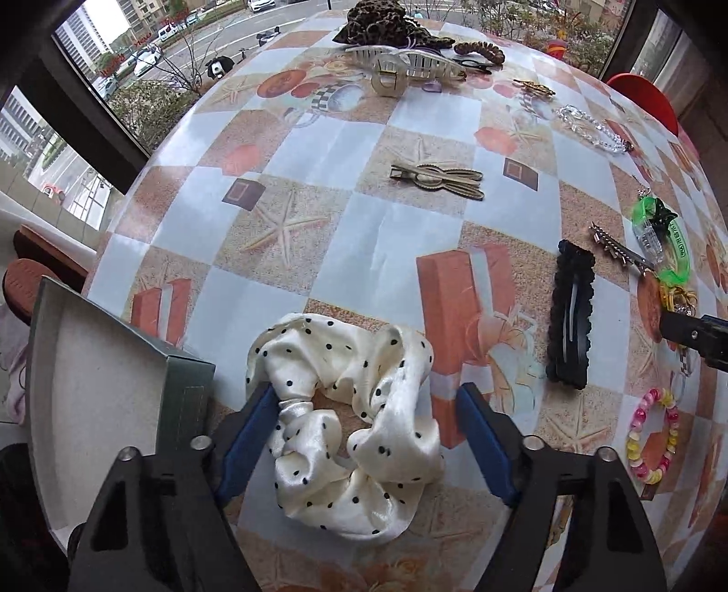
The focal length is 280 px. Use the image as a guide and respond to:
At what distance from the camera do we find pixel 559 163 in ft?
0.492

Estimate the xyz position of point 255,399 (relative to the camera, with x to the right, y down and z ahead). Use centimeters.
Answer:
(-4.2, 3.3, 9.5)

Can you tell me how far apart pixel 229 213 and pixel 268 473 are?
146mm

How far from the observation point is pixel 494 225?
13.9 centimetres

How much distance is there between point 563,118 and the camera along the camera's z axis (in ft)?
0.541

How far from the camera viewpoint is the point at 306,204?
0.484 ft

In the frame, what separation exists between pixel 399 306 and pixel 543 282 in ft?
0.266

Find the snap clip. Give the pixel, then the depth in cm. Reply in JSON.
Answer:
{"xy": [570, 313], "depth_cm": 11.9}

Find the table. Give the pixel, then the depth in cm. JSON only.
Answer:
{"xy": [318, 136], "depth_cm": 16.1}

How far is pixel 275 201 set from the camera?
0.489 feet

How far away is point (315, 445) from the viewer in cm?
8.9

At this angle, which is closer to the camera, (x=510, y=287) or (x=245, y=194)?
(x=510, y=287)

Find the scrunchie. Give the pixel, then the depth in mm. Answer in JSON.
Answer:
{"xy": [350, 418], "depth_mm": 119}

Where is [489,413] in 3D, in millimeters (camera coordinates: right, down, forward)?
(43, 36, 88)

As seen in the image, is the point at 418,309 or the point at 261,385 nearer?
the point at 261,385

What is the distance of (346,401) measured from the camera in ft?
0.386

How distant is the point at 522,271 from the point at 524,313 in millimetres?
23

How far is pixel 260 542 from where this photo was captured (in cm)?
10.3

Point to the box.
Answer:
[105,387]

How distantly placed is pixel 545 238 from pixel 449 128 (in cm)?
9.9

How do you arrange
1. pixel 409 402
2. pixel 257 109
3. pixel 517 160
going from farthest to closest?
1. pixel 257 109
2. pixel 517 160
3. pixel 409 402
